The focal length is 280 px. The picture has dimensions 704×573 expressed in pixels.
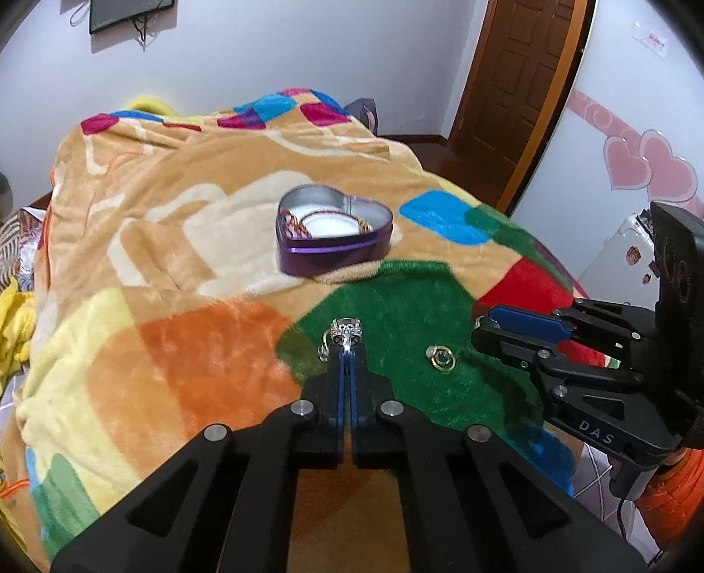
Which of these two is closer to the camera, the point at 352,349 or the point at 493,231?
the point at 352,349

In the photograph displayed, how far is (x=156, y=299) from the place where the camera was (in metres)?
0.146

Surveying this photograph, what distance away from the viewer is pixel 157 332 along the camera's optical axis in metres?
0.137

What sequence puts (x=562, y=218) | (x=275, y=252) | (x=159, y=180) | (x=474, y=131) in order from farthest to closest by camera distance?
(x=474, y=131) > (x=562, y=218) > (x=159, y=180) > (x=275, y=252)

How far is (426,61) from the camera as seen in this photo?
134.9 centimetres

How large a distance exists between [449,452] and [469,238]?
247 millimetres

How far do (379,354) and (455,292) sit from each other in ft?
0.282

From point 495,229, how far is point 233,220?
29.2 cm

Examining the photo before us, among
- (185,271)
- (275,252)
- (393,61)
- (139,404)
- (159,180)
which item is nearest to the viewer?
(139,404)

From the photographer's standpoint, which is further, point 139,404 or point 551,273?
point 551,273

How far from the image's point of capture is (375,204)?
0.242 metres

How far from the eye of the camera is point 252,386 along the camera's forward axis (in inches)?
4.96

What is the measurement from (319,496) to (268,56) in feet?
4.954

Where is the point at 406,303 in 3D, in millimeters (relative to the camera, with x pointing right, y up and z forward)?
(40, -12, 203)

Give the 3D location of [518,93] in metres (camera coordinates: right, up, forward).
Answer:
(1.074, 1.227, 1.238)

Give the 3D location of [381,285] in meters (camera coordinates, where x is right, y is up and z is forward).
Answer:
(0.023, 0.001, 0.212)

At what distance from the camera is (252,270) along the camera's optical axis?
0.211m

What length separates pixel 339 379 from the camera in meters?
0.098

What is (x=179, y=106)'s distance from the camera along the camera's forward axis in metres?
0.913

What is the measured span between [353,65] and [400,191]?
1416 millimetres

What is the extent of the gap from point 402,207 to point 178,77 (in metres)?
1.280

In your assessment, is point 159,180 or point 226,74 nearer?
point 159,180

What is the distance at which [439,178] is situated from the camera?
364 millimetres
